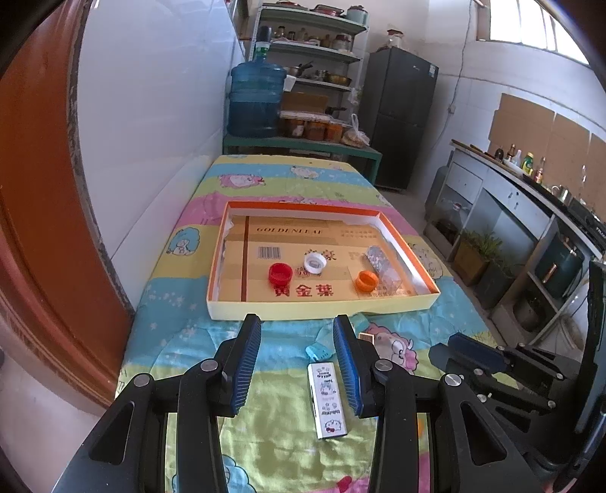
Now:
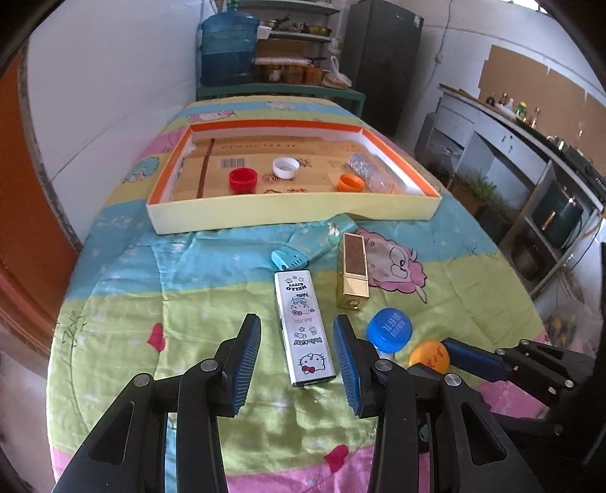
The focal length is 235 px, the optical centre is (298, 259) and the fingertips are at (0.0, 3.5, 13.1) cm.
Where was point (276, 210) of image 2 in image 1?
[309, 311]
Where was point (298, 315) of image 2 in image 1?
[325, 395]
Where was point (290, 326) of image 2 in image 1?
[319, 402]
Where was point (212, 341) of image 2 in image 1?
[264, 409]
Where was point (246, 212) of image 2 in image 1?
[286, 312]
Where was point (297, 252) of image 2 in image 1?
[324, 348]
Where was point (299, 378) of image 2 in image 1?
[324, 435]
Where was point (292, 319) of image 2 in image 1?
[321, 398]
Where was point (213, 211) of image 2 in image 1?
[261, 310]
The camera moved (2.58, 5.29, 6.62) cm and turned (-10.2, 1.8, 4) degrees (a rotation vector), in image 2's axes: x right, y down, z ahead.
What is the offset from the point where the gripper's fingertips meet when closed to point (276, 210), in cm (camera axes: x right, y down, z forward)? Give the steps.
Match in image 1: (309, 311)
Lens distortion: small
With the camera's turn undone = (309, 311) rotated by (10.2, -1.8, -4) degrees = (304, 268)
Shift in y = 268 − 210 = 58 px
Pixels from centre = 268 − 259 = 9 px
Depth = (focal length × move down − pixels from centre × move ahead) / shift = (235 × 5.29 − 9 × 6.62) / 58 = (1243.15 − 59.58) / 58 = 1183.57 / 58 = 20.4 cm
Right of the camera ≈ -1.9 cm
Down from the camera ≈ -4.4 cm
Offset = (right, down, depth) − fingertips = (-1.9, -4.4, 20.4) − (0.0, 3.5, 13.1) = (-1.9, -7.9, 7.3) cm
Between the fingers? no
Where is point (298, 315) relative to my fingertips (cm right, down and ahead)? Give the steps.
Match in image 1: (325, 395)
Lens distortion: too large to triangulate
Depth by eye ≈ 14.3 cm
Right of the camera = (x − centre x) × depth / focal length = (298 − 298) × 14.3 / 235 = 0.0 cm
Down from the camera = (y − centre y) × depth / focal length = (315 − 259) × 14.3 / 235 = 3.4 cm
Offset = (right, down, depth) − fingertips = (0.0, 3.4, 14.3) − (0.0, 3.5, 13.1) = (0.0, -0.1, 1.2) cm
Between the fingers? maybe
